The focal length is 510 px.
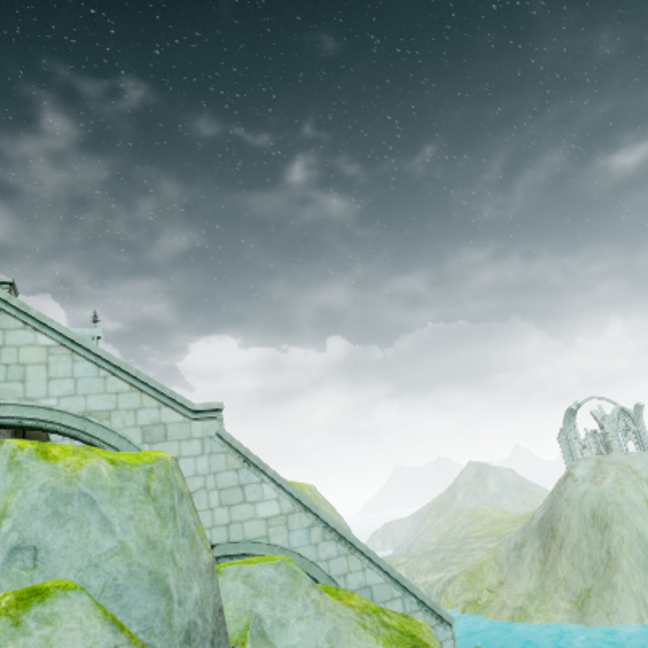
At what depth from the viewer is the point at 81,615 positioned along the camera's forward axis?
359 centimetres

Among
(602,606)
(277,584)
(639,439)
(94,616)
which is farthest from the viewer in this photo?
(639,439)

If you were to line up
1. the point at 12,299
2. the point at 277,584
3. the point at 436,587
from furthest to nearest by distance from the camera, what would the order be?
1. the point at 436,587
2. the point at 12,299
3. the point at 277,584

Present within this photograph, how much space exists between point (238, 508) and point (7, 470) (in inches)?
270

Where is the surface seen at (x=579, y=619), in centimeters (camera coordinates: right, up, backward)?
(1459, -1694, -2809)

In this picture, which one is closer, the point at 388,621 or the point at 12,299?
the point at 388,621

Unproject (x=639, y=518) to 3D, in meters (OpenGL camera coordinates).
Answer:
(18.33, -11.40, -28.75)

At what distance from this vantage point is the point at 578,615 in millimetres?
28342

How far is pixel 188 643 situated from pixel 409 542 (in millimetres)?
80678

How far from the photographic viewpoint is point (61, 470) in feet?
16.8

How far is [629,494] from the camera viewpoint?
29.8 meters

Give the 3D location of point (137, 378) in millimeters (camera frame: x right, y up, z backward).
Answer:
(-4056, -1247, -11388)

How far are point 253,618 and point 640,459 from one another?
106 ft

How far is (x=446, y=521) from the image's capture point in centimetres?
7637

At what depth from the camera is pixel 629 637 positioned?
25.9 metres

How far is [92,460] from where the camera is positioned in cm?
538

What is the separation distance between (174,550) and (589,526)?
32416 mm

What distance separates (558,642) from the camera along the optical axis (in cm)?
2772

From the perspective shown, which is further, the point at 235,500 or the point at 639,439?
the point at 639,439

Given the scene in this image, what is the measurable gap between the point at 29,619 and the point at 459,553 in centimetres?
5431

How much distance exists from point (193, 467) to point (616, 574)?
1094 inches

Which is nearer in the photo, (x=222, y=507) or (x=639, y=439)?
(x=222, y=507)

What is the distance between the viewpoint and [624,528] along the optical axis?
93.9 ft
